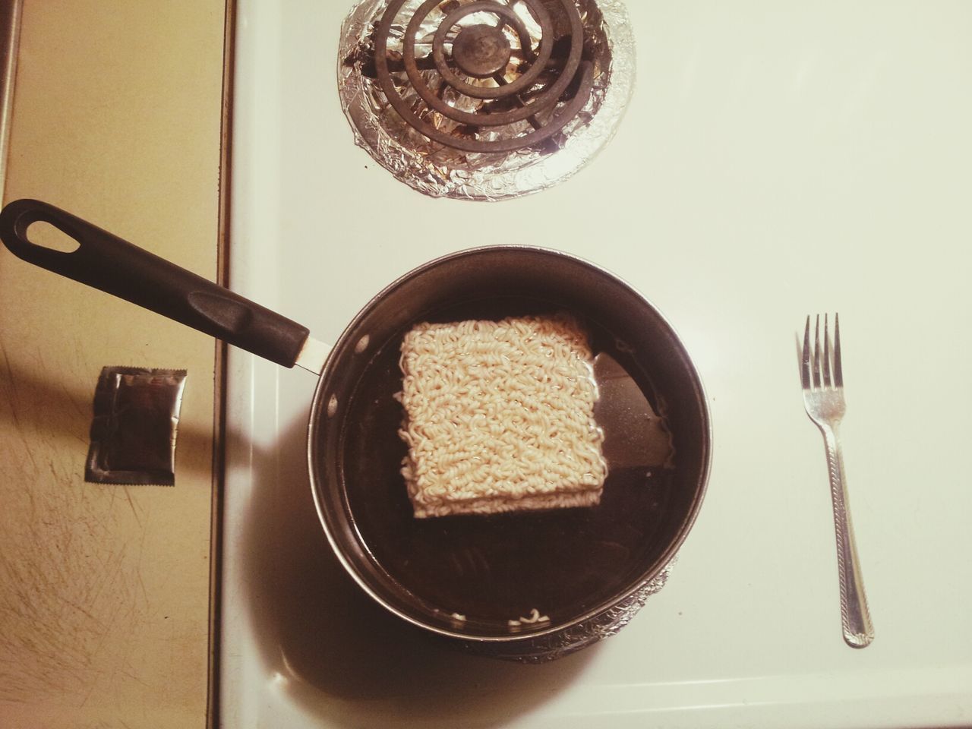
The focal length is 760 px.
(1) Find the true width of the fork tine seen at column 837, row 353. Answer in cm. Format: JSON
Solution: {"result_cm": 0.3}
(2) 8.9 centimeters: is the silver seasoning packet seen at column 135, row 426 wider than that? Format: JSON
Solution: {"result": false}
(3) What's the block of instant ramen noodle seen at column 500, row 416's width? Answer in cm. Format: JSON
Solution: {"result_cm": 11.1}
